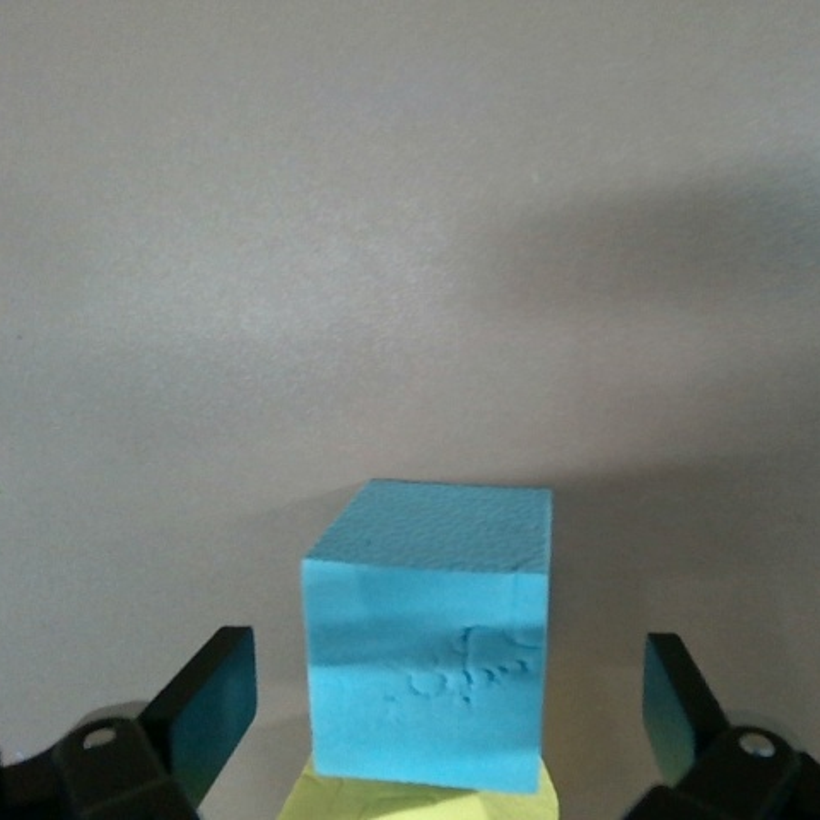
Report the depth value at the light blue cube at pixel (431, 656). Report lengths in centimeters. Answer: ~16 centimeters.
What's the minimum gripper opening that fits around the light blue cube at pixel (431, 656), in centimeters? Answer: ~6 centimeters.
